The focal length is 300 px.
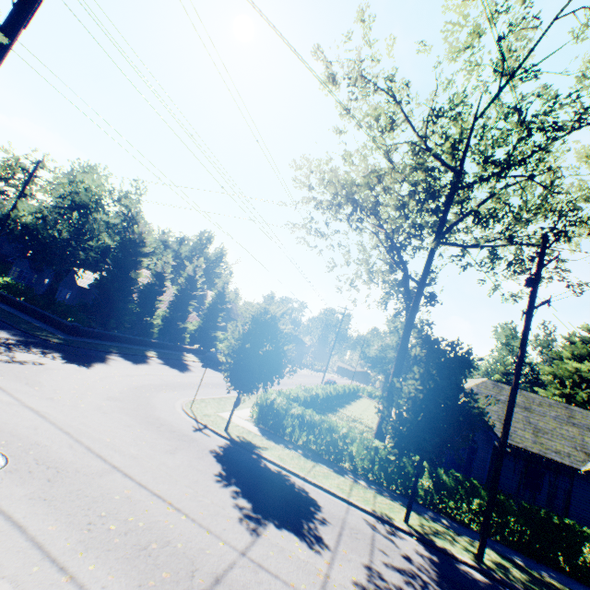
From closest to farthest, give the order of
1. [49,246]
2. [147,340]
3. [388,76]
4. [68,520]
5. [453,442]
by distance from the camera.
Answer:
[68,520] < [453,442] < [388,76] < [49,246] < [147,340]

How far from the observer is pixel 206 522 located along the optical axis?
7.12m

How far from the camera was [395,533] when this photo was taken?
9867 mm

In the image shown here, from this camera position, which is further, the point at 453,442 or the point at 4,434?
the point at 453,442

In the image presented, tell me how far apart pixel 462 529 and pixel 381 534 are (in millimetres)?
4893

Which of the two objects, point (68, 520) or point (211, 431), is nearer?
point (68, 520)

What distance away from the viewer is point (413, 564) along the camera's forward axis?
27.7ft

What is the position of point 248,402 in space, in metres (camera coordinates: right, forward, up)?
(-3.25, 20.58, -7.49)

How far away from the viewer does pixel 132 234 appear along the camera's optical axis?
2675cm

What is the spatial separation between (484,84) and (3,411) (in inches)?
825

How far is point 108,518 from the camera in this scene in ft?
20.3

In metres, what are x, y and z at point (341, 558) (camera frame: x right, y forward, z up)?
(1.20, 7.58, -6.76)

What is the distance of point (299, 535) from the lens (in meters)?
7.91

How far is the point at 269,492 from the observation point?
31.4 ft

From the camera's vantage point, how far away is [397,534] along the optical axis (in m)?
9.88

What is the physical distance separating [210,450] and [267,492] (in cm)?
289

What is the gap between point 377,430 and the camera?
55.7 ft

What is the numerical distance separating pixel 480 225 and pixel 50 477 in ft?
66.1

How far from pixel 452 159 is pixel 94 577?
1880 centimetres

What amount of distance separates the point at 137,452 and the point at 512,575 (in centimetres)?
1265

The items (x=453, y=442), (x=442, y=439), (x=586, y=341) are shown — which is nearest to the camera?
(x=442, y=439)

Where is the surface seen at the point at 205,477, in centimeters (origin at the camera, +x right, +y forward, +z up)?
(-277, 909, -564)

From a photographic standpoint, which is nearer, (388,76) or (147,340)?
(388,76)
